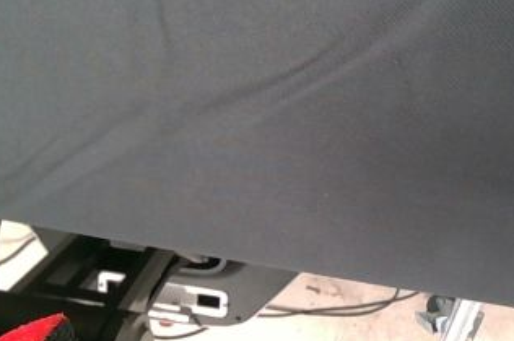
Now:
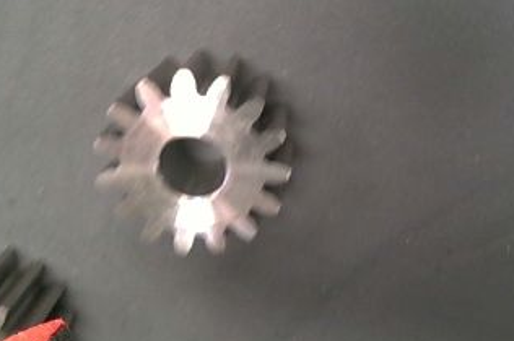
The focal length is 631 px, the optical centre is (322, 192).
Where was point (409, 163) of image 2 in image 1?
out of view
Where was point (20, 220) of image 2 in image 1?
out of view
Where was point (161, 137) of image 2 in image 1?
out of view
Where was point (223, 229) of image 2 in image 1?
out of view
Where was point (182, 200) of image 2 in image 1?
out of view
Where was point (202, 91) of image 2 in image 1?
out of view
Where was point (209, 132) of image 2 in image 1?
out of view
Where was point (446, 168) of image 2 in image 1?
out of view
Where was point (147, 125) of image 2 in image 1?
out of view
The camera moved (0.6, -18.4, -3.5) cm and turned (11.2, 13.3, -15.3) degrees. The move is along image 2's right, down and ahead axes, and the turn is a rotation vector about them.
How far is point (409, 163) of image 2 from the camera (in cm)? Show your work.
Match in image 1: out of view, so can't triangulate
Depth ≈ 16.1 cm
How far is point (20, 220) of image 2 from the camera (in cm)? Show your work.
Match in image 1: out of view, so can't triangulate
Depth ≈ 16.5 cm
